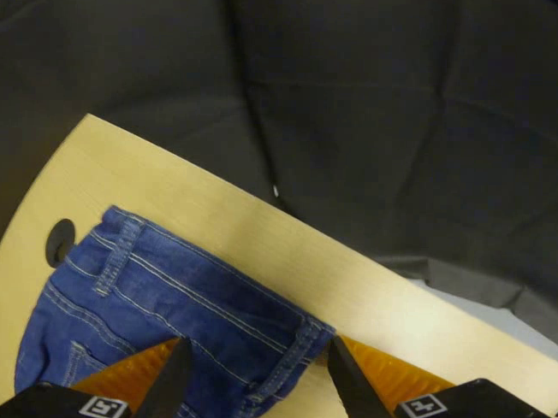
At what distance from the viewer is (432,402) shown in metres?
0.055

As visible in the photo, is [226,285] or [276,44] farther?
[276,44]

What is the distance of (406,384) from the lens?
78mm

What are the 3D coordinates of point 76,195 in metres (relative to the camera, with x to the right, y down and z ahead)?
(-0.164, -0.015, 0.179)

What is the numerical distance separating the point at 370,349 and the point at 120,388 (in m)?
0.115

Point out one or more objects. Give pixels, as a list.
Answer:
- black cloth wall (392, 79)
- waist (229, 310)

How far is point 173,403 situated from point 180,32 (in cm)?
37.2

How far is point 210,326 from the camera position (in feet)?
0.451

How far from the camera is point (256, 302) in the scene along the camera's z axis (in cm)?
14.2

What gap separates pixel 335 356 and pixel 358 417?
1.73 inches

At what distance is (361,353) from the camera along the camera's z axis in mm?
111

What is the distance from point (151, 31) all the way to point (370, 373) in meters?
0.377

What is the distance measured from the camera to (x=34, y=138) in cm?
19.0

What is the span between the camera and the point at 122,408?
0.171ft

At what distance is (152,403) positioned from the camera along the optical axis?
0.064 meters

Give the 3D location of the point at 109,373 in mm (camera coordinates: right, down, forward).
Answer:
(-69, 78, 78)
